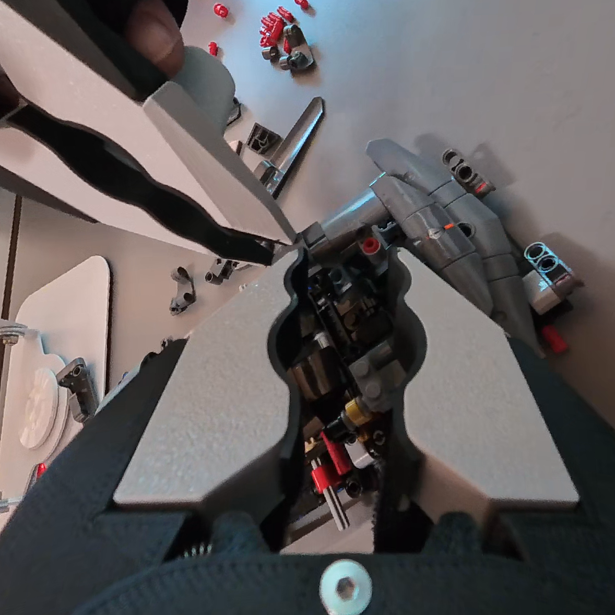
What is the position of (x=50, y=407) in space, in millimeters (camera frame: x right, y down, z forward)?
(-190, 75, 343)

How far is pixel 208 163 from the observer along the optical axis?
0.135 metres

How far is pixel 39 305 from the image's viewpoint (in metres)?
0.416

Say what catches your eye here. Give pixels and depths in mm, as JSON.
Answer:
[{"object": "brick-built model", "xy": [347, 338], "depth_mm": 148}]

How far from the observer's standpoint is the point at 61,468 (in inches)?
2.83

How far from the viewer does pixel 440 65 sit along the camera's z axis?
0.190m

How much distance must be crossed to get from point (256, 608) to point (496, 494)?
0.036m

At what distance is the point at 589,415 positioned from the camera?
0.071 meters

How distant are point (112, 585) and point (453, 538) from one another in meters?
0.044

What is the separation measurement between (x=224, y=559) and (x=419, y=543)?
0.113 m

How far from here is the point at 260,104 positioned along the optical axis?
26.9cm

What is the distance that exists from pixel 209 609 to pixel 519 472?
0.047m

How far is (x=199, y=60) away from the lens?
0.155m

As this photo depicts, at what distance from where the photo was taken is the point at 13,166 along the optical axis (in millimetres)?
154

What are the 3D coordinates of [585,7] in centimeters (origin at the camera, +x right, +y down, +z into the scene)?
(11.0, -11.8, 15.2)
